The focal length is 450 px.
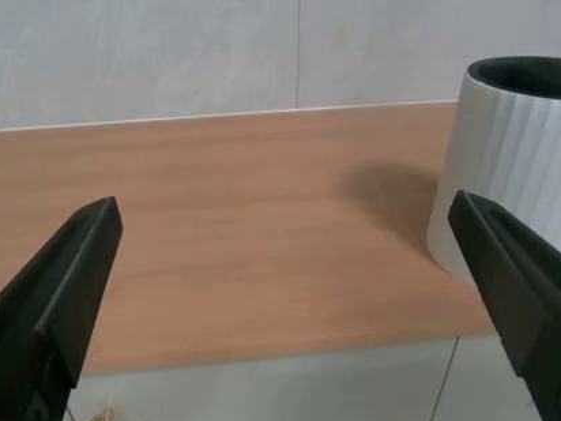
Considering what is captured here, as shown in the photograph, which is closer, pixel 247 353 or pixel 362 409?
pixel 247 353

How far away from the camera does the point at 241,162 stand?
67.5cm

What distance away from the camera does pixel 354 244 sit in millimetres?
506

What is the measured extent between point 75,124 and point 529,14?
2.852 ft

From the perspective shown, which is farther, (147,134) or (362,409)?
(147,134)

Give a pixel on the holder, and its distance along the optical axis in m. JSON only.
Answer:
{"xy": [535, 162], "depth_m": 0.356}

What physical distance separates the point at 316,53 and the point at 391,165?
0.941 ft

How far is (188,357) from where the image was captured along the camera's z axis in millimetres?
374

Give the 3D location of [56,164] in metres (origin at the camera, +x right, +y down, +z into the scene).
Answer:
(-0.349, -0.072, 0.675)

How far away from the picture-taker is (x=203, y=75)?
81.3 cm

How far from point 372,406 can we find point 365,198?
0.839ft

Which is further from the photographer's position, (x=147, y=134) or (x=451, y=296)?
(x=147, y=134)

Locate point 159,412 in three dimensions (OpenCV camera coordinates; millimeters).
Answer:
(-117, 195, 415)

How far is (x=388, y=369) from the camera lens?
17.02 inches

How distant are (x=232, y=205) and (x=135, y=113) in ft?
1.216

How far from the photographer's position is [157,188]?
0.611 meters

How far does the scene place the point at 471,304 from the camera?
429mm

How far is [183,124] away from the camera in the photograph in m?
0.806
